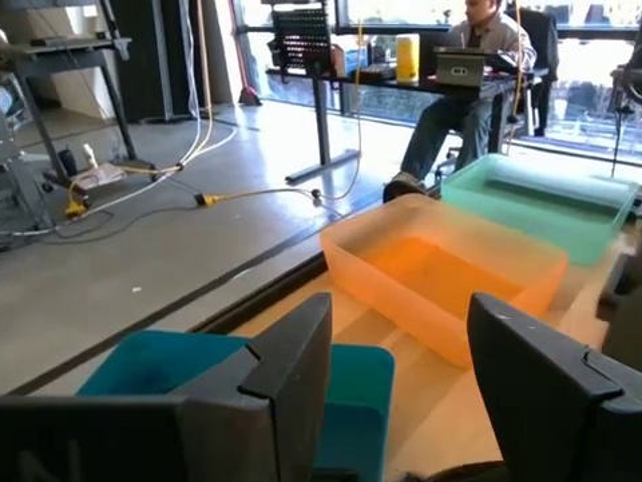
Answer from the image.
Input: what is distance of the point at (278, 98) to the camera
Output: 5.1 m.
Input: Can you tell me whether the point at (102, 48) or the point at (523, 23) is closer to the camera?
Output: The point at (523, 23).
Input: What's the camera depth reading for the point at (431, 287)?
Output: 0.6 m.
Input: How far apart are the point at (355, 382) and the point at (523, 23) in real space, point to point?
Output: 2.8 m.
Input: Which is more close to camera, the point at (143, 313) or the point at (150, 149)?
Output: The point at (143, 313).
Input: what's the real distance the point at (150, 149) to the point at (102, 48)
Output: 1.2 m.
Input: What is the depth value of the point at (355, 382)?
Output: 0.4 m.
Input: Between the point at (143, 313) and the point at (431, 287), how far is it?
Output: 1.8 m.
